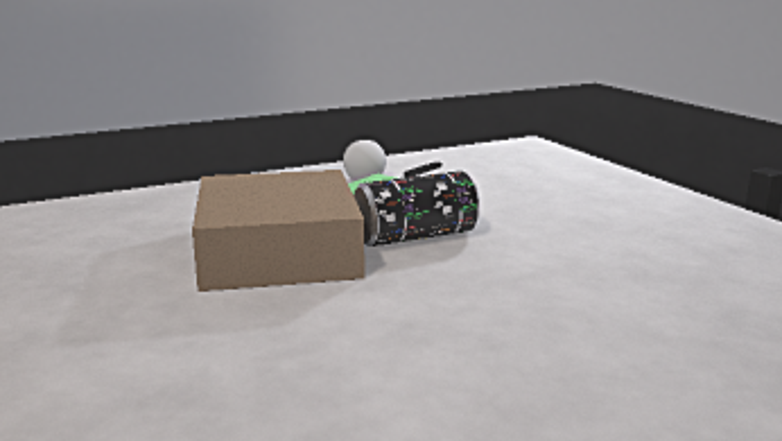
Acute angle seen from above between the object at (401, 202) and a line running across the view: 23°
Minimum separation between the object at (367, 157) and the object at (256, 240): 11.7 centimetres
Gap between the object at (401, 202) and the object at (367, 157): 13.9 centimetres
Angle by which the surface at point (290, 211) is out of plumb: 89°
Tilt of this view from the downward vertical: 69°
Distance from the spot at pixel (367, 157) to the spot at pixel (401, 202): 20.8 centimetres
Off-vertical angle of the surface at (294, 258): 0°
